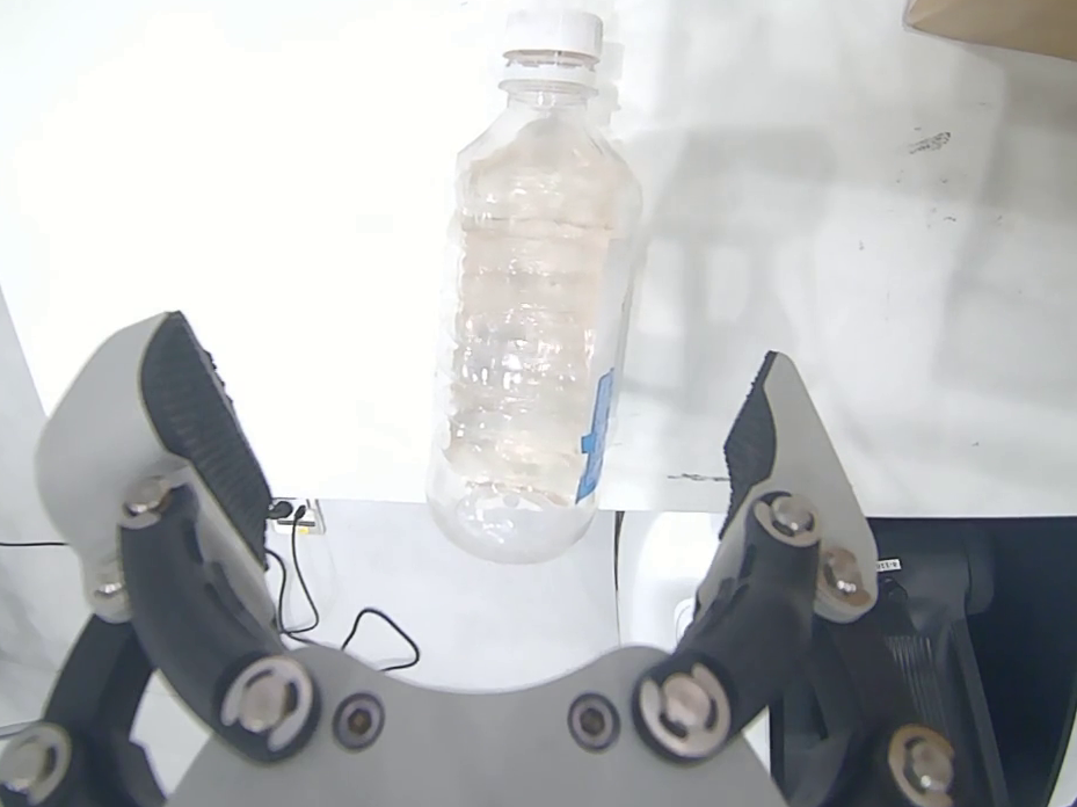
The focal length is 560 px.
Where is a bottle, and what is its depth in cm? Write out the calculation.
Location: (547, 196)
Opposite edges: (513, 561), (566, 12)
Size in pixels = sqrt((566 - 513)^2 + (561 - 12)^2) = 552 px
Actual size: about 18.0 cm
Distance = focal length * actual size / size in pixels = 560 * 18.0 / 552 = 18.3 cm
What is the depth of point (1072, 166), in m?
0.17
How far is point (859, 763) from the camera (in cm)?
6.3
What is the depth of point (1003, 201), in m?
0.18
